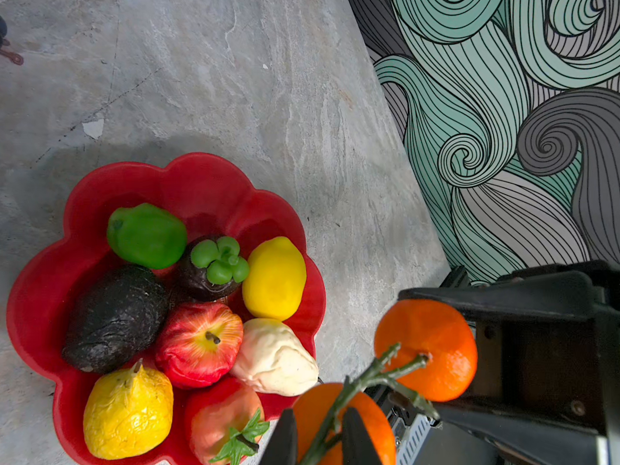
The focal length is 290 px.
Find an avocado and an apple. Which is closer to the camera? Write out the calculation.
Avocado: pixel (118, 313), depth ≈ 20.0 cm
Apple: pixel (200, 338), depth ≈ 22.7 cm
Depths: 20.0 < 22.7
Answer: avocado
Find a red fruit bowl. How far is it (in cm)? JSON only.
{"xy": [203, 189], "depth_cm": 29.0}
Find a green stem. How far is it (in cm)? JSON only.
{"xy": [372, 377], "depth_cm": 11.4}
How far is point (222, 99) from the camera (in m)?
0.363
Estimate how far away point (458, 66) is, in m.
0.601
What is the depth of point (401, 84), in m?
0.680
